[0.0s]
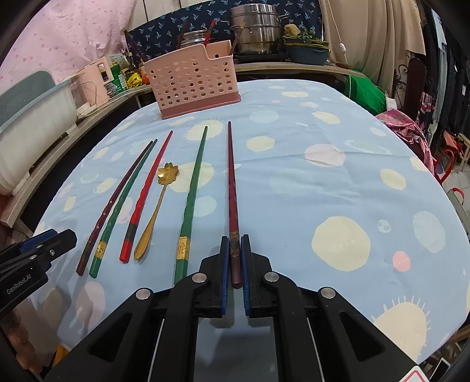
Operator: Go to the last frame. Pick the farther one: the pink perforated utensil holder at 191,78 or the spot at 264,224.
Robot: The pink perforated utensil holder at 191,78
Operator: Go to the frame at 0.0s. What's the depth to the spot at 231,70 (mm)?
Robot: 304 mm
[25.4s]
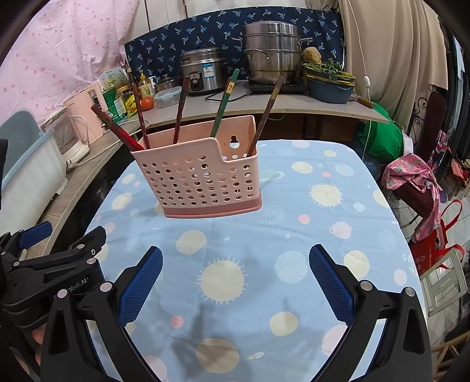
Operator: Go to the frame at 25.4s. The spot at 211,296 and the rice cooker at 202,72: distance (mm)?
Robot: 917 mm
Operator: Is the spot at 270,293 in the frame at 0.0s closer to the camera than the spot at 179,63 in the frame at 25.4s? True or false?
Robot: True
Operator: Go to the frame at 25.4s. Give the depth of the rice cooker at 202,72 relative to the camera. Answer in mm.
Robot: 731 mm
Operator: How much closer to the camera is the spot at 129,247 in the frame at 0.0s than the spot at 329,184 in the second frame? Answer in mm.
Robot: 196 mm
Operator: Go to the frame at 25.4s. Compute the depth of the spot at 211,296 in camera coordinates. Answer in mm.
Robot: 218 mm
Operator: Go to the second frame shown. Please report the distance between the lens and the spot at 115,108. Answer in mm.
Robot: 663 mm
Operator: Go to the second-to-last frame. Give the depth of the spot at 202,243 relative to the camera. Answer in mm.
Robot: 135 mm
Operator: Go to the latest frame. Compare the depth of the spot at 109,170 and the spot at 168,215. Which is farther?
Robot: The spot at 109,170
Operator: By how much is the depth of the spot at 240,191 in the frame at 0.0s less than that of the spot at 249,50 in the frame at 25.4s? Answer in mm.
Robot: 443 mm
